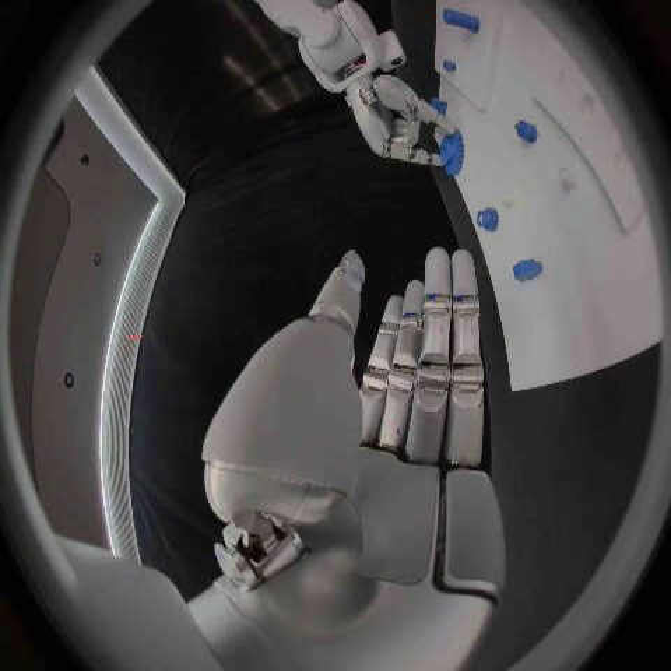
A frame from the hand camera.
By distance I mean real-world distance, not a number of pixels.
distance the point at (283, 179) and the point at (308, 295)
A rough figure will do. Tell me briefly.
Somewhere around 0.67 m.

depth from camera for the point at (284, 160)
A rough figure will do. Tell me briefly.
About 1.00 m.

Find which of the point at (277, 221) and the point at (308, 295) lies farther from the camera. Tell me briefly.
the point at (277, 221)

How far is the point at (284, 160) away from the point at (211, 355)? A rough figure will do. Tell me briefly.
roughly 1.03 m

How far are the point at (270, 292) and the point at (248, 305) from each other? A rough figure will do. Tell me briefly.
The distance is about 0.11 m.

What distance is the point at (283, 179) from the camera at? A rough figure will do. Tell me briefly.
Close to 0.93 m.

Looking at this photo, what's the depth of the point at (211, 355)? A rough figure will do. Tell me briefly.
Depth: 0.70 m.

